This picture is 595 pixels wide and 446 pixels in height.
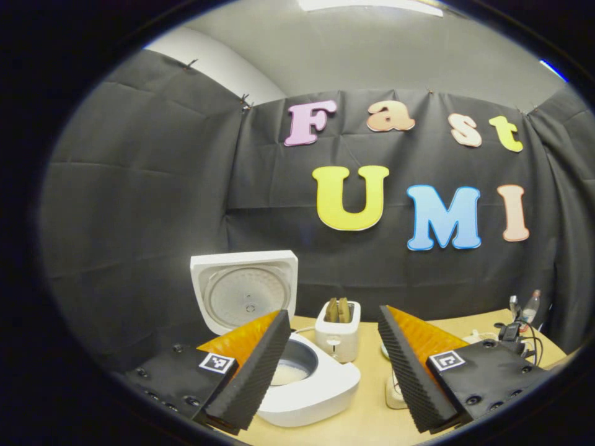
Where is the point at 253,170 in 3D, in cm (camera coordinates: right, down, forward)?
(-25.8, -33.8, 108.5)

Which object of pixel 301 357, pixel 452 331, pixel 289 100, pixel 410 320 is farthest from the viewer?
pixel 289 100

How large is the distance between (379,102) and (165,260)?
142.3 cm

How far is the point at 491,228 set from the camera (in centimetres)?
58.0

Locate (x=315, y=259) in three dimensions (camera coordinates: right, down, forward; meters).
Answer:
(0.084, 0.196, 0.923)

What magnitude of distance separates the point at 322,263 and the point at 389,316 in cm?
80.7

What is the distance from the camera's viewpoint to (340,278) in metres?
0.876

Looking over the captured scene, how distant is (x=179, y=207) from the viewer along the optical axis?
0.823 m

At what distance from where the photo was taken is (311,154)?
3.217ft

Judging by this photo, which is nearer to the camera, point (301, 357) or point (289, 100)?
point (301, 357)

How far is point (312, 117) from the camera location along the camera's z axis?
1.001 m

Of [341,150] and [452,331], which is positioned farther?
[341,150]

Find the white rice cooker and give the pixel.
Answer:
(323,387)

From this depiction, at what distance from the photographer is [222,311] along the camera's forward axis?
0.413m

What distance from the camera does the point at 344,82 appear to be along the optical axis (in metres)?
2.055

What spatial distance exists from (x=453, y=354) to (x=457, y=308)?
98.0cm

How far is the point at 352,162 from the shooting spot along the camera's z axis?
2.953ft

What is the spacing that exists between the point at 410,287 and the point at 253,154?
1171 mm
